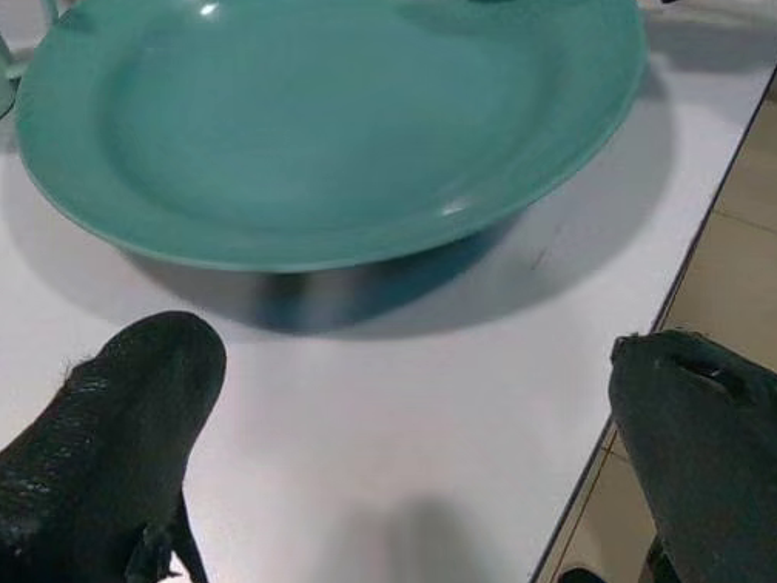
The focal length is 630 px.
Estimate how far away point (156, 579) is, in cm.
7.2
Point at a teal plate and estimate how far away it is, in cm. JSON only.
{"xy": [270, 97], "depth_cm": 24.8}
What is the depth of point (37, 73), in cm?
23.0
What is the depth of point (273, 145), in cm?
22.8
